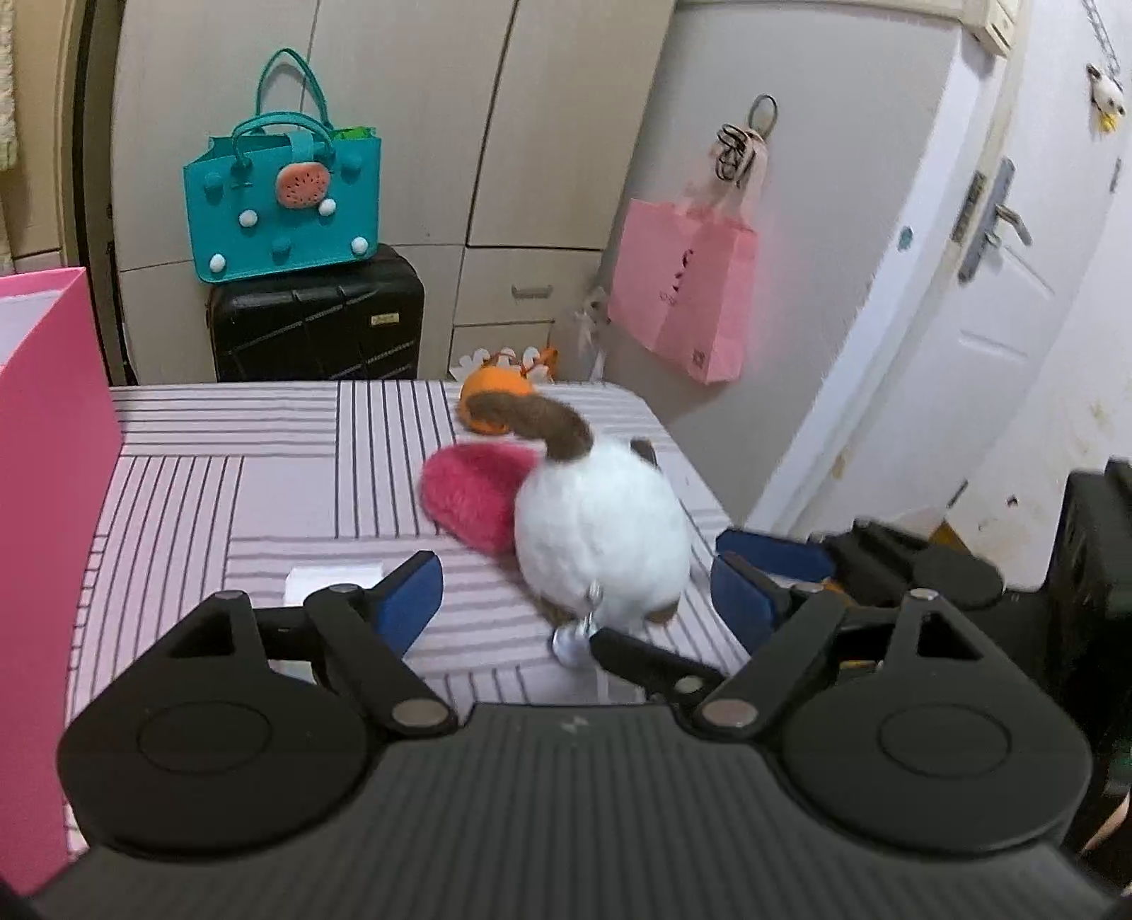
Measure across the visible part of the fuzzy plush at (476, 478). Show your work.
True size ≈ 5.5 cm
Edge pixels: (460, 542), (488, 437)
Size in the image = √((488 - 460)² + (542 - 437)²) = 109 px
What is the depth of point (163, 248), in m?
0.679
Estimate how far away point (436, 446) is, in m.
0.305
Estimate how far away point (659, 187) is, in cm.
102.1
